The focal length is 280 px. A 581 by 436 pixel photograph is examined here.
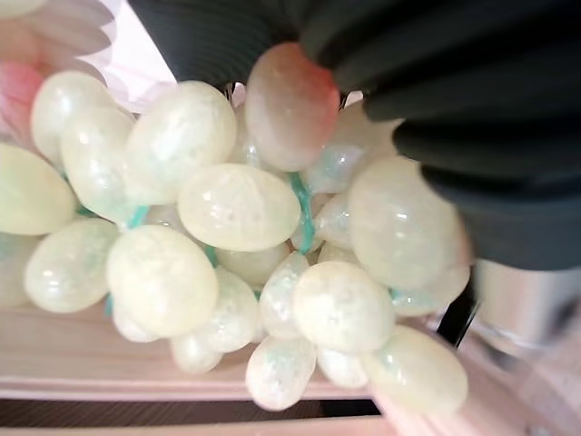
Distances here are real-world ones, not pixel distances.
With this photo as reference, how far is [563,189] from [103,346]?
0.137 m

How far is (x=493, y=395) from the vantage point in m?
0.092

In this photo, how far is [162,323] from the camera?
75mm

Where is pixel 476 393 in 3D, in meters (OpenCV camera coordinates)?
(0.058, 0.051, 0.092)

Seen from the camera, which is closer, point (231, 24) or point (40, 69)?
point (231, 24)

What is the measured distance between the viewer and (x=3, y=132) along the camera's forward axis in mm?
93

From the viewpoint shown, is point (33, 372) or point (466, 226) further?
point (33, 372)

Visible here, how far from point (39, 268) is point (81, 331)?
0.108 ft

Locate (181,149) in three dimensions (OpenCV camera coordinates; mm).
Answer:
(-28, -21, 70)

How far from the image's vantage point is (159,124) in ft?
0.229

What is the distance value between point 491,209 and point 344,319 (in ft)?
0.132

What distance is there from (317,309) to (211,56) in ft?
0.218

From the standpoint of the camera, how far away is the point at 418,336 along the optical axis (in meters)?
0.076

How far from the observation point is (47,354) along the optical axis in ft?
0.325

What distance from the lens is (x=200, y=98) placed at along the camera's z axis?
7.0 centimetres

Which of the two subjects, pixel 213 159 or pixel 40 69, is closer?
pixel 213 159

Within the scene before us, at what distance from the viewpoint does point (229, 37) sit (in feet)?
0.206

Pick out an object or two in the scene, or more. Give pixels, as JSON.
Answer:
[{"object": "grapes", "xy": [237, 209]}]
